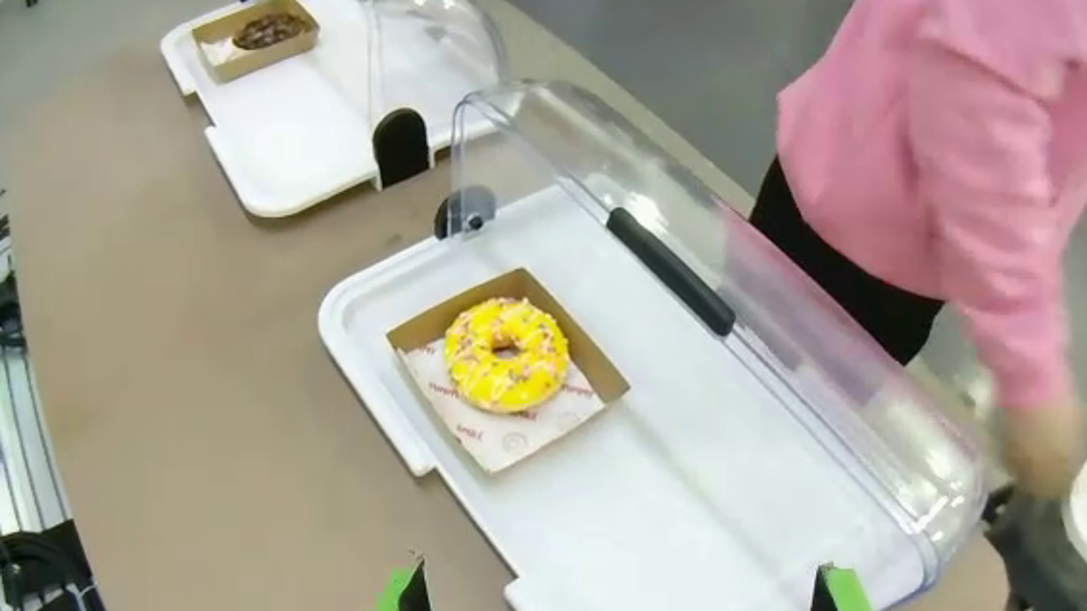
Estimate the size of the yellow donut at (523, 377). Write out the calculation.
Real size ≈ 9.2 cm
Edges: (444, 355), (567, 355)
Size in pixels = 567 - 444 = 123 px
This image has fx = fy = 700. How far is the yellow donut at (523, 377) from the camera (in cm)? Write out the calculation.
Depth = focal length × real size / size in pixels = 700 × 9.2 / 123 = 52.4 cm
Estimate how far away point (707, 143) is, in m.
2.126
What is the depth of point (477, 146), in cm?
48.6
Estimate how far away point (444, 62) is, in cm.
60.6
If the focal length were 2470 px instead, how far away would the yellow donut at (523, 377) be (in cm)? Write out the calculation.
Depth = focal length × real size / size in pixels = 2470 × 9.2 / 123 = 184.7 cm
